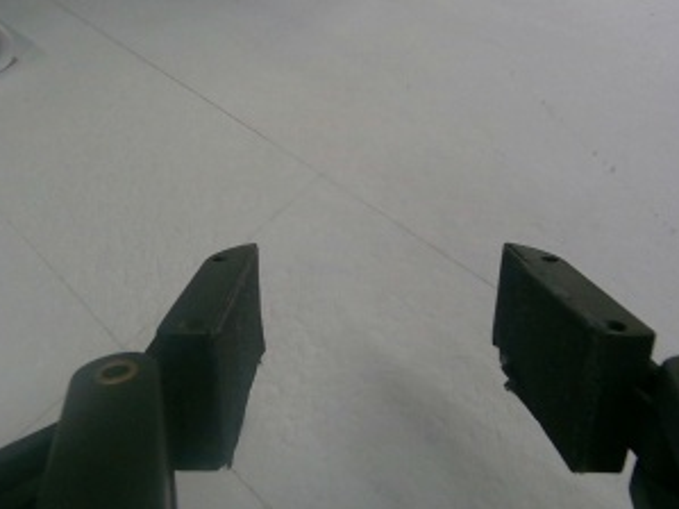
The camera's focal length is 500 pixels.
**what is distance between the spot at pixel (478,280) and the spot at pixel (448,403)
(Unit: centimetres)**
4.2

**Work out which of the spot at pixel (448,403) and the spot at pixel (212,326) is closer to the camera.**
spot at pixel (212,326)

**The spot at pixel (632,30) is how far from the camera, in centimetres?**
22.8

**what depth is the spot at pixel (478,280) at
(Unit: centimetres)**
16.1

**What depth does the camera see the spot at pixel (78,405) at, in centimetres?**
6.1

**Could you check which is nearer to the camera, the spot at pixel (646,464) or the spot at pixel (362,135)?**
spot at pixel (646,464)

**I need the actual distance from the spot at pixel (212,326) to the spot at pixel (632,30), not the on-screen one. (Unit: centimetres)**
24.7

**How far from the spot at pixel (362,135) is the spot at pixel (646,464), in centimetres?**
15.7

